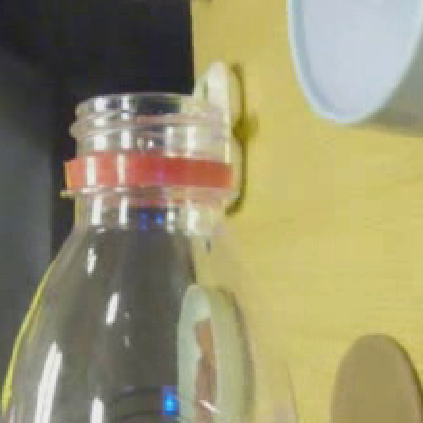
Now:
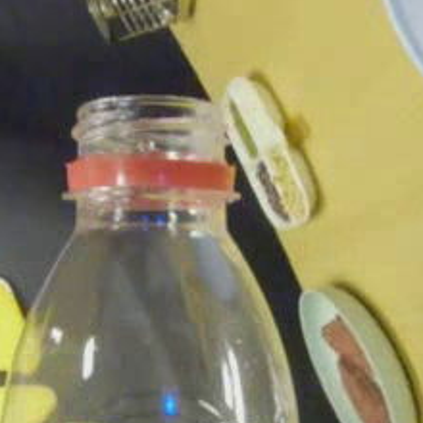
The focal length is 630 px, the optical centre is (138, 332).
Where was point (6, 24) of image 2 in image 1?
out of view
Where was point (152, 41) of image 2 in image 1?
[164, 6]
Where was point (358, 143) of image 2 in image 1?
[290, 154]
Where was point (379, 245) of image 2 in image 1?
[268, 256]
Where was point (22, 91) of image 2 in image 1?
[31, 7]
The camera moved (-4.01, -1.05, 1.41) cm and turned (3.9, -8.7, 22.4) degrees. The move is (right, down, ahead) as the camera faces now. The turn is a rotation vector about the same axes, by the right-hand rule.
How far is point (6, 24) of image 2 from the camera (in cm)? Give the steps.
Same point in image 1: out of view, so can't triangulate
Depth: about 84.2 cm
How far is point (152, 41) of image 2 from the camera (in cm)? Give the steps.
Same point in image 1: (164, 6)
Lens distortion: too large to triangulate
Depth: about 80.4 cm
